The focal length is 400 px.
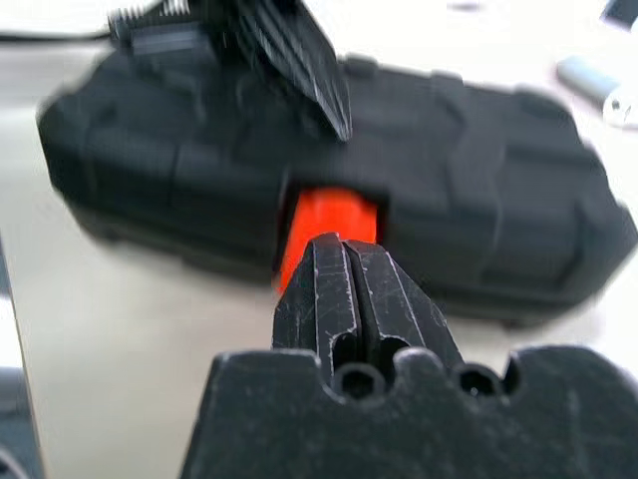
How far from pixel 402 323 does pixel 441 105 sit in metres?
0.140

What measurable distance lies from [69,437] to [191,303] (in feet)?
0.193

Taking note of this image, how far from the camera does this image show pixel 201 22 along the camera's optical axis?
0.543ft

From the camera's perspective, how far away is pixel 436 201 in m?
0.133

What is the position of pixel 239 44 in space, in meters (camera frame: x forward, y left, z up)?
(0.168, 0.032, 0.083)

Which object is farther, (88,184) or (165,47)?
(165,47)

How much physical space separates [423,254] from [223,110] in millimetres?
94

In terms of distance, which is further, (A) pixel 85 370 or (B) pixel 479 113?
(B) pixel 479 113

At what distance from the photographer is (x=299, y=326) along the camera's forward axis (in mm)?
65

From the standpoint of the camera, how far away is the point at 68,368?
0.450ft

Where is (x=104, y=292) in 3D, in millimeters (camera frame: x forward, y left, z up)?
(158, 86, -23)

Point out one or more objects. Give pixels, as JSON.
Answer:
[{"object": "latch", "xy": [324, 230]}]

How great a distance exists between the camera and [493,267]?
139 millimetres

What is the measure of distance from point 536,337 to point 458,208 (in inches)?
3.26

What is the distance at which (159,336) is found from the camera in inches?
5.85

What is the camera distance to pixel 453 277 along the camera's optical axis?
0.143 meters

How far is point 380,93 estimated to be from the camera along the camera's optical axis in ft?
0.579

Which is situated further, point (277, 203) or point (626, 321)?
point (626, 321)
